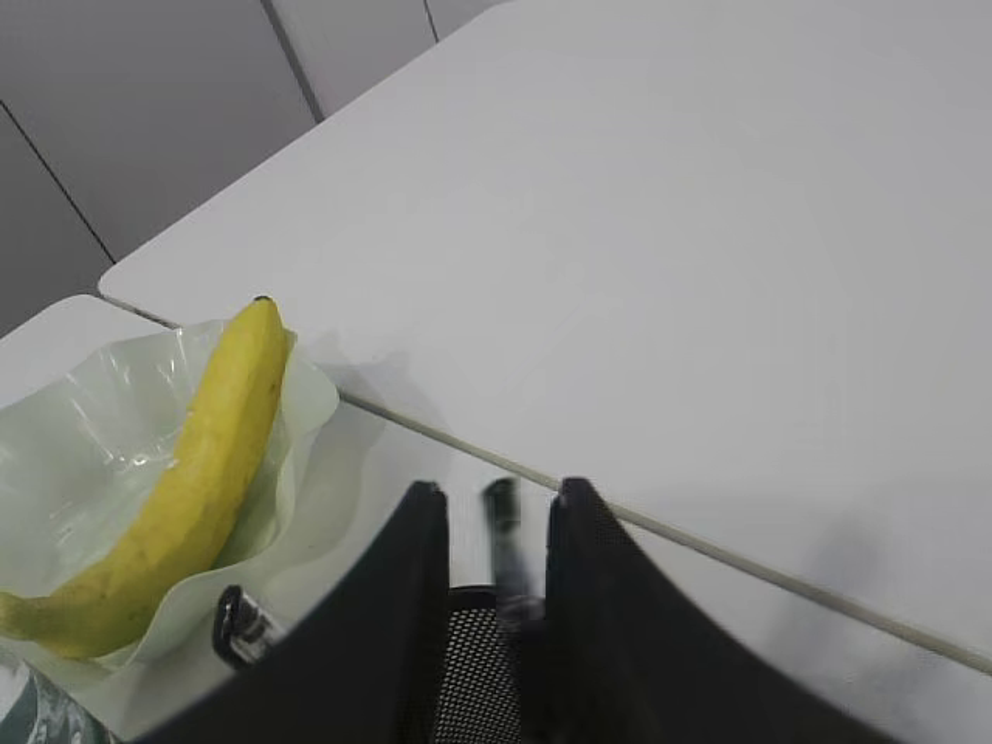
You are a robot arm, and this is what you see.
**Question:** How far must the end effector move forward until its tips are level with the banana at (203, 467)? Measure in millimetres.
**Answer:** 214 millimetres

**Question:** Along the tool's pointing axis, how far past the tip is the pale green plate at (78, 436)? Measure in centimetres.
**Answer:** 27.8 centimetres

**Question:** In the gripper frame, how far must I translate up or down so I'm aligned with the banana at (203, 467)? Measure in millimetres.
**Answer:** 133 millimetres down

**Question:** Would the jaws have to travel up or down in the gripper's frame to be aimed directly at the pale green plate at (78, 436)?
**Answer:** down

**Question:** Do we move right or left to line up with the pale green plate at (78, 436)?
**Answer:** left

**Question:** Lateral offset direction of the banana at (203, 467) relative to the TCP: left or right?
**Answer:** left

